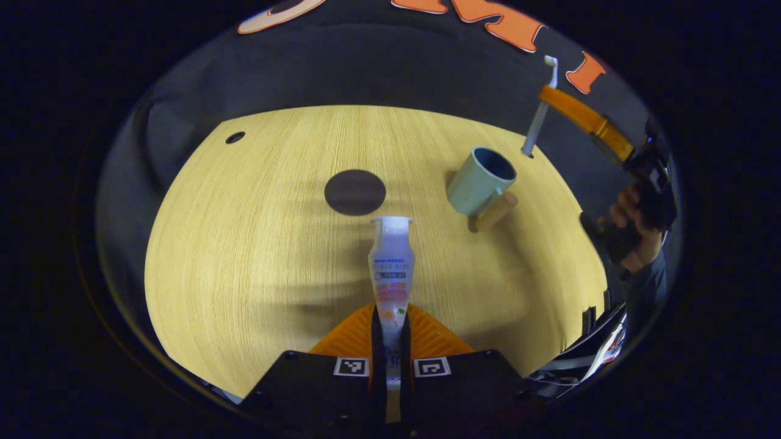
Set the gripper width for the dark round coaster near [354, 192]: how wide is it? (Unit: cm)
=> It's about 8.9 cm across.
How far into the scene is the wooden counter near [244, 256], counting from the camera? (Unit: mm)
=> Close to 187 mm.
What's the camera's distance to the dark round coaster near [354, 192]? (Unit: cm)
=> 26.8 cm, roughly.
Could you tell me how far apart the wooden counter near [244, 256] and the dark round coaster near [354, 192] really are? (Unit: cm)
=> Estimated: 18.1 cm.
